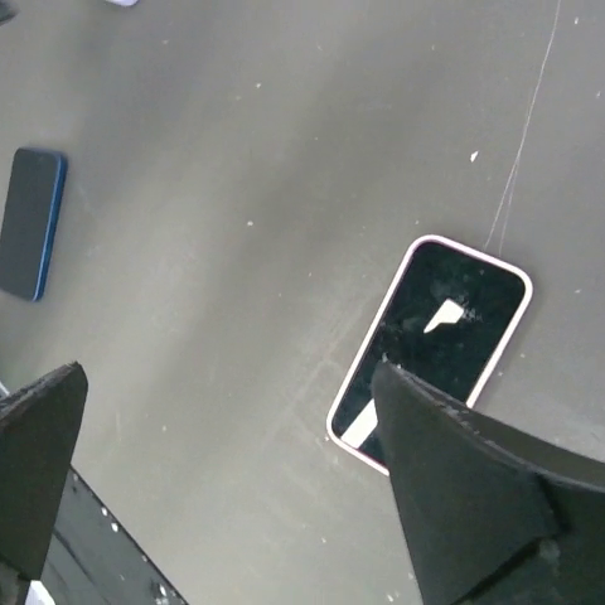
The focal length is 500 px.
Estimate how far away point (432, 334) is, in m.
0.311
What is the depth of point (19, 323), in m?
0.504
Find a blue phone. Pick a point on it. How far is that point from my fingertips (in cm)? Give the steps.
Where the fingertips would meet: at (229, 373), depth ≈ 14.9 cm
Blue phone: at (38, 169), depth ≈ 48.0 cm
Ahead = object depth - fingertip depth = 48.0 - 14.9 = 33.1 cm
Right of the fingertips ≈ -19.5 cm
Down from the fingertips ≈ -15.4 cm
Distance = √(ahead² + right² + down²) = √(33.1² + (-19.5)² + (-15.4)²) = 41.4 cm
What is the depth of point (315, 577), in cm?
35.4
